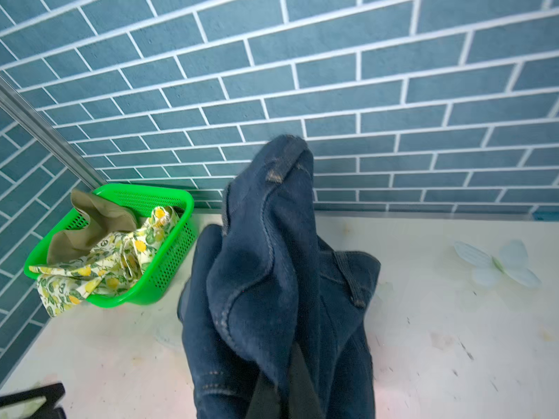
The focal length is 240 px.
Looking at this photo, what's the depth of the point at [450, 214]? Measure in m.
0.478

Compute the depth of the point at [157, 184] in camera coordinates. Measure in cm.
65.2

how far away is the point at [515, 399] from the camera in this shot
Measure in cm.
29.5

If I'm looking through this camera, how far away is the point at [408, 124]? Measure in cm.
37.2

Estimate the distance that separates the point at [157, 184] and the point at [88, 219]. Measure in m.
0.194

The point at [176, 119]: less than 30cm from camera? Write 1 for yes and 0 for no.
0

